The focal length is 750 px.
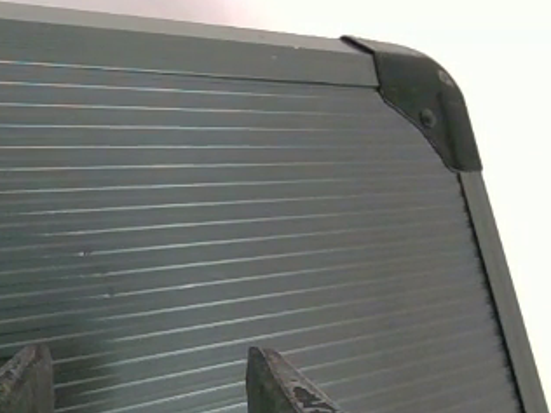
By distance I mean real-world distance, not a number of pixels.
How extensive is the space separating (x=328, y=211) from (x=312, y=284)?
24 millimetres

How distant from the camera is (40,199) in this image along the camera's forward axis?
6.39 inches

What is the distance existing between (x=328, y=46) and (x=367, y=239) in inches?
2.43

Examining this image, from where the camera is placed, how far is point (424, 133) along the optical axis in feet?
0.84

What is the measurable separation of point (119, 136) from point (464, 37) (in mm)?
336

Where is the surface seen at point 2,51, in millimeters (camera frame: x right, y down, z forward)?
(-62, -36, 168)

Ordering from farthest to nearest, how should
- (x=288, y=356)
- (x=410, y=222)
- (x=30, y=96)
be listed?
(x=410, y=222) → (x=288, y=356) → (x=30, y=96)

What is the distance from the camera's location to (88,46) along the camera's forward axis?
18.2cm

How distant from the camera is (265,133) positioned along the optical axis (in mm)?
210

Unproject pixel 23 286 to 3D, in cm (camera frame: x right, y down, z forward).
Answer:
(-5.4, 1.7, 15.3)

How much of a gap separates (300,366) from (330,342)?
1.3 cm

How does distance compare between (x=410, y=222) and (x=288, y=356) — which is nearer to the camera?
(x=288, y=356)

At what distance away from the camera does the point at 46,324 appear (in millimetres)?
154

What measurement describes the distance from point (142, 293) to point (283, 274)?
0.04m

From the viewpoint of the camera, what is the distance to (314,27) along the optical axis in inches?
15.32

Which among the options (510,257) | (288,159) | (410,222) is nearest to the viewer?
(288,159)

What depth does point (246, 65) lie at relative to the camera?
21.3 cm

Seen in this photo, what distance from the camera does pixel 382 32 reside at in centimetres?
42.3

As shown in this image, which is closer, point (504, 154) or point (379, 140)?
point (379, 140)

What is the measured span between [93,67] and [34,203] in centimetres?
4.0

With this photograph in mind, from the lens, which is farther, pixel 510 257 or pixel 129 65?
pixel 510 257

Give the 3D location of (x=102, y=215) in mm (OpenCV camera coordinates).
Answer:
(-40, 2, 170)

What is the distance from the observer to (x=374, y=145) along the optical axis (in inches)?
9.34
